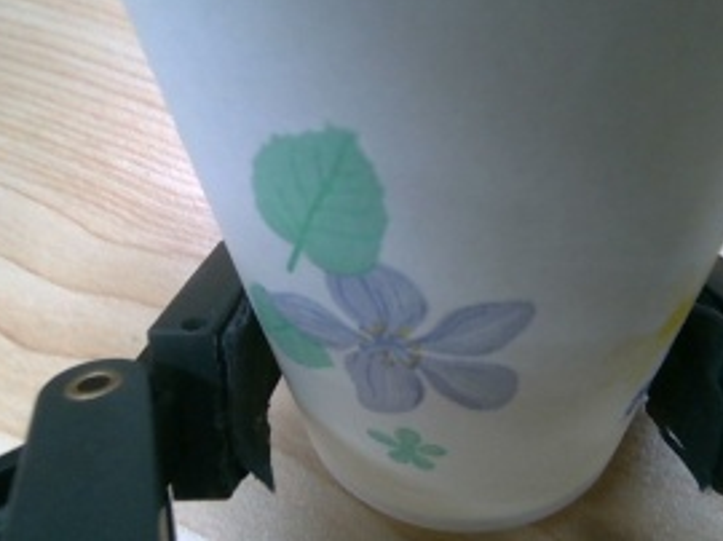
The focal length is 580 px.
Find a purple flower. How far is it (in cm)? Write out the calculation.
Position in the image: (397, 360)
Opposite edges: (283, 314), (514, 372)
Size in the image = sqrt((514 - 283)^2 + (372 - 314)^2) = 238 px
True size ≈ 2.4 cm
Distance from the camera = focal length * true size / size in the image = 580 * 2.4 / 238 = 5.8 cm
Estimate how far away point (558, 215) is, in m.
0.04
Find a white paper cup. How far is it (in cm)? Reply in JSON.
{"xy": [480, 79], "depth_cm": 3.6}
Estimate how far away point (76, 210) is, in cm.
13.6
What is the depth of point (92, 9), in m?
0.17
